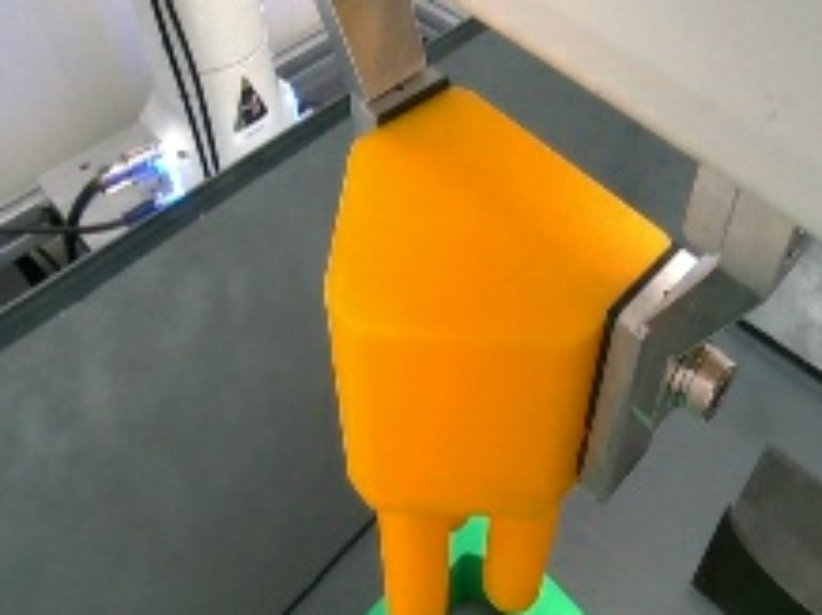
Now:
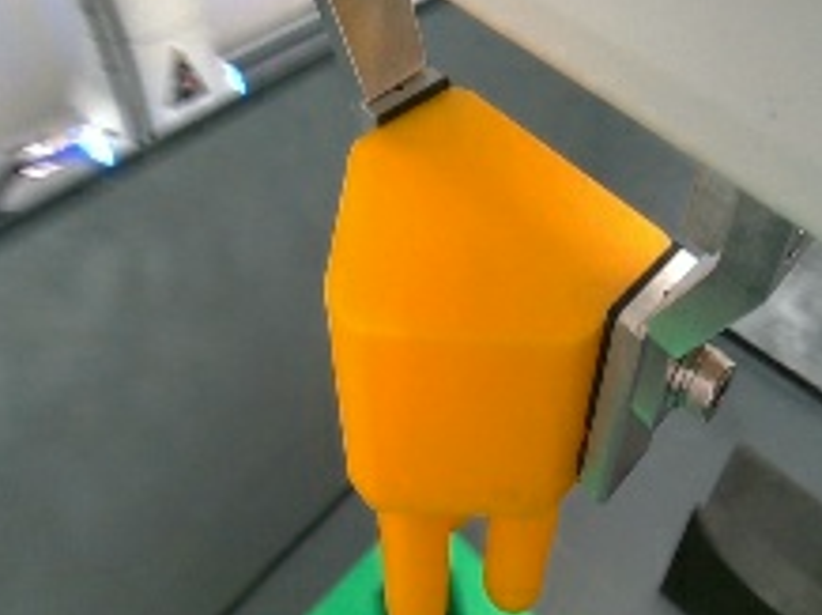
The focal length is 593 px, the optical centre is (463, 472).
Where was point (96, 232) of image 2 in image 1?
[186, 261]
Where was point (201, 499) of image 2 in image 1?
[276, 498]
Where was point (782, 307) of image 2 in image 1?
[814, 311]
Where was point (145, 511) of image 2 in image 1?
[228, 509]
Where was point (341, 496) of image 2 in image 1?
hidden
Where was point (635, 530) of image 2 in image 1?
[669, 526]
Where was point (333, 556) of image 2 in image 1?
hidden
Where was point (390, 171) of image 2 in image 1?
moved
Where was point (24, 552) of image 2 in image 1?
[131, 546]
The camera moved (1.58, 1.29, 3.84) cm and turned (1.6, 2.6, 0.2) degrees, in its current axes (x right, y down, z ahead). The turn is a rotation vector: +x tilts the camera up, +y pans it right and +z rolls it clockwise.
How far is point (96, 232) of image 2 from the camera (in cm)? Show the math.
Match in image 1: (186, 261)
Lens distortion: small, but non-square pixels can throw off triangulation
Depth by eye ≈ 35.0 cm
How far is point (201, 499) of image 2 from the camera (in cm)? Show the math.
Match in image 1: (276, 498)
Lens distortion: small
With the camera's turn undone = (276, 498) rotated by (-1.6, -2.6, -0.2) degrees = (246, 516)
Shift in x = 246 − 201 = 45 px
Pixels from centre = 246 − 463 = -217 px
Depth = (focal length × move right − pixels from centre × move ahead) / shift = (593 × 1.58 − (-217) × 3.84) / 45 = (936.94 − (-833.28)) / 45 = 1770.22 / 45 = 39.3 cm
